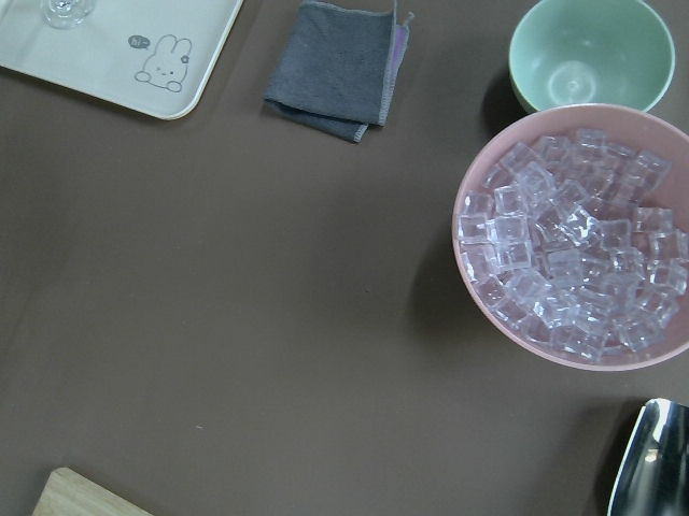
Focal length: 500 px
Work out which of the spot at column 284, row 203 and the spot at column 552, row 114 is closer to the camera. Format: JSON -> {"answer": "spot at column 552, row 114"}
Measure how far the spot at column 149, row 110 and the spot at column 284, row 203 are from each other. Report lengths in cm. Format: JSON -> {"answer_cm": 18.9}
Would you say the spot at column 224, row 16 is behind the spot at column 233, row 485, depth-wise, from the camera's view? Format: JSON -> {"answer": true}
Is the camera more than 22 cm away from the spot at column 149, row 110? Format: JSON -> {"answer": true}
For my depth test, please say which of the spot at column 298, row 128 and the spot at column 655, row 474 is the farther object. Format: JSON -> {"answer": "spot at column 298, row 128"}
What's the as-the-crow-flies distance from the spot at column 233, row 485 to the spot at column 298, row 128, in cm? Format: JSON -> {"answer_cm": 35.2}
